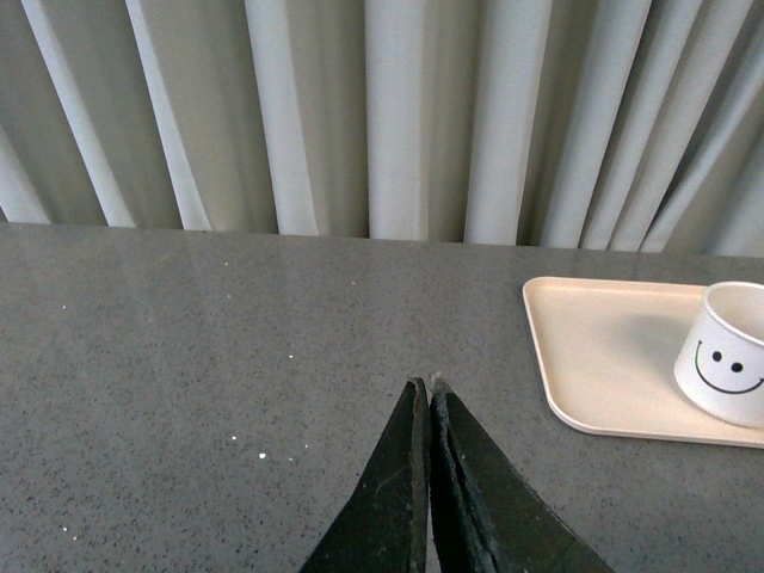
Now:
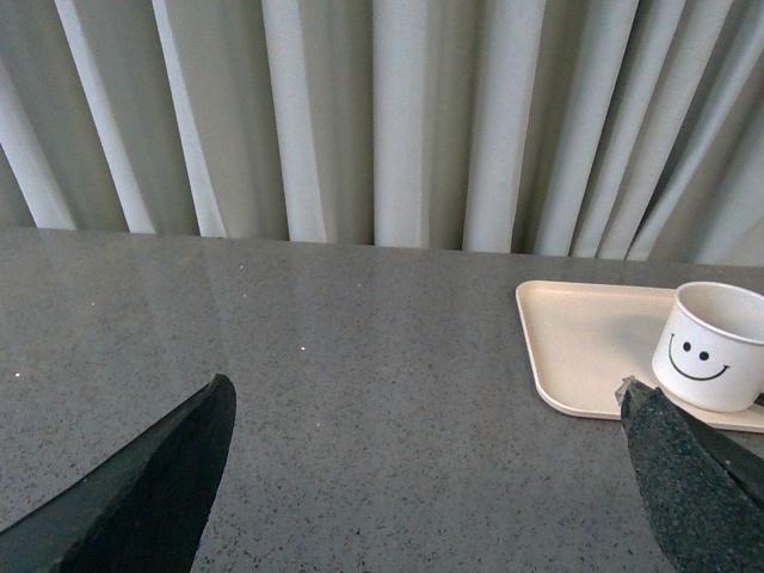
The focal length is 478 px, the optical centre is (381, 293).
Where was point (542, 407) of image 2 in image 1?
[554, 423]
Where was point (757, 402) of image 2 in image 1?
out of view
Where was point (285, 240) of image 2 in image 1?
[274, 233]
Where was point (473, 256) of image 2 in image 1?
[475, 249]
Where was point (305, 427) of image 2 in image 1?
[291, 450]
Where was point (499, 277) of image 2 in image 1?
[504, 272]
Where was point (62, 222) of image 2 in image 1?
[35, 215]
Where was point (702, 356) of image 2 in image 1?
[735, 367]
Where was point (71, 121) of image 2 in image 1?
[38, 106]
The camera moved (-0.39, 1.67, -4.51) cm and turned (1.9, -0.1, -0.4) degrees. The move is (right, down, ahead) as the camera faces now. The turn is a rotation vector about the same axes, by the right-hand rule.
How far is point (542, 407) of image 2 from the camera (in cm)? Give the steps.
Match in image 1: (554, 423)
Lens distortion: small
Corrected for the turn = (554, 423) rotated by (-1.9, 0.1, 0.4) degrees = (556, 441)
Disparity in y = 441 - 407 = 34 px
Pixels from centre = 441 - 293 = 148 px
Depth = (focal length * move down - pixels from centre * move ahead) / disparity = (478 * 1.67 - 148 * (-4.51)) / 34 = (798.26 - (-667.48)) / 34 = 1465.74 / 34 = 43.1 cm
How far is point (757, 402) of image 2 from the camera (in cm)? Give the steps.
Match in image 1: out of view, so can't triangulate
Depth by eye ≈ 42.3 cm
